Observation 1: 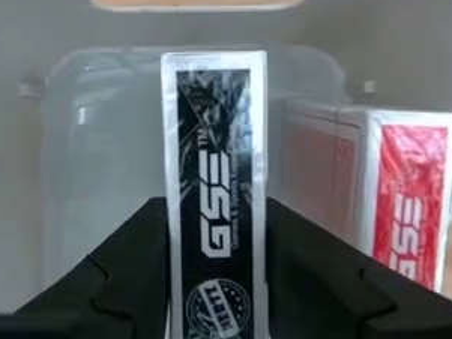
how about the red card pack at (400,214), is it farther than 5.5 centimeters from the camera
yes
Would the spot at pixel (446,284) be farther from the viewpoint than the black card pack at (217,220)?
yes
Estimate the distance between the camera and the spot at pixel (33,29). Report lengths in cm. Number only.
14.3
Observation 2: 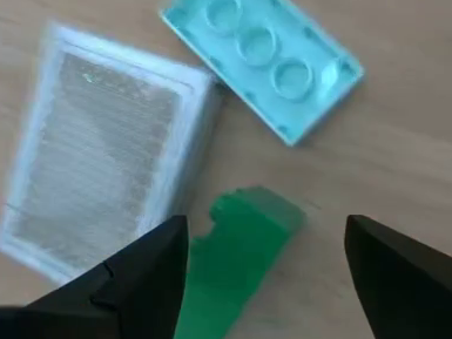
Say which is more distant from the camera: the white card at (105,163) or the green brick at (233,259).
white card
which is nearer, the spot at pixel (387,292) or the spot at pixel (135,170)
spot at pixel (387,292)
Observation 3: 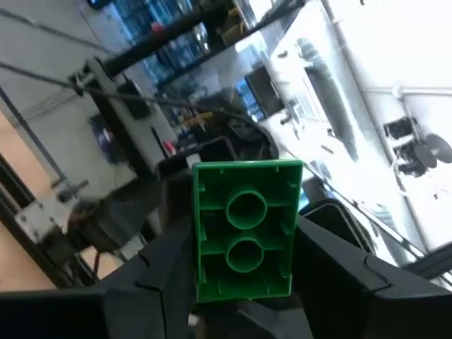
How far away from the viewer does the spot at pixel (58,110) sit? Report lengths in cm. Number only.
255.4
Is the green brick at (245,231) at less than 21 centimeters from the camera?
yes
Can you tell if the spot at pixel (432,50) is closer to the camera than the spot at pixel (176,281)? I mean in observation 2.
no
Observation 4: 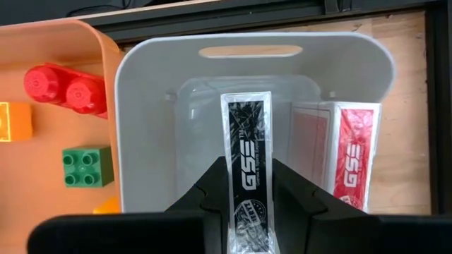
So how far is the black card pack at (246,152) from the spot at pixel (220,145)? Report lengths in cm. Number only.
11.1
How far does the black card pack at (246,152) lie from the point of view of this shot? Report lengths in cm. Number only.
8.4
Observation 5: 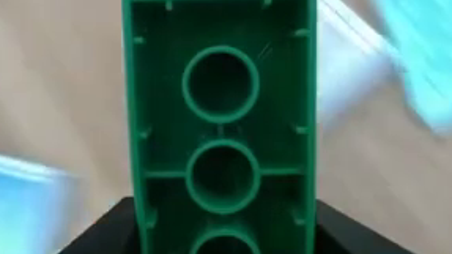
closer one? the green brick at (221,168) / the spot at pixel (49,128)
green brick at (221,168)
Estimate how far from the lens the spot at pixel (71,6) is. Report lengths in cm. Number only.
28.9
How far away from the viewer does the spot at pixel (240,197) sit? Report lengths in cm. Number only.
8.8
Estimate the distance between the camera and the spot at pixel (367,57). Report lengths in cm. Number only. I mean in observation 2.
12.3
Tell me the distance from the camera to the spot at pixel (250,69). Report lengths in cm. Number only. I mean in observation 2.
12.5
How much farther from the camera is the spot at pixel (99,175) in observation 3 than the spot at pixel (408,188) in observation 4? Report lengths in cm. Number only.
242.4
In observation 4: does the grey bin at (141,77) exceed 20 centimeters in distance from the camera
no
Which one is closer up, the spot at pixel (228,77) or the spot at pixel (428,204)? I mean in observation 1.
spot at pixel (228,77)
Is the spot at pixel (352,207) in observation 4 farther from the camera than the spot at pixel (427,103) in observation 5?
no
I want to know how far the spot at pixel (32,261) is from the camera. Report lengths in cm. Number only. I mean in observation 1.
18.8
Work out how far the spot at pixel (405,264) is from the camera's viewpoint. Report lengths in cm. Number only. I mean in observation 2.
7.5
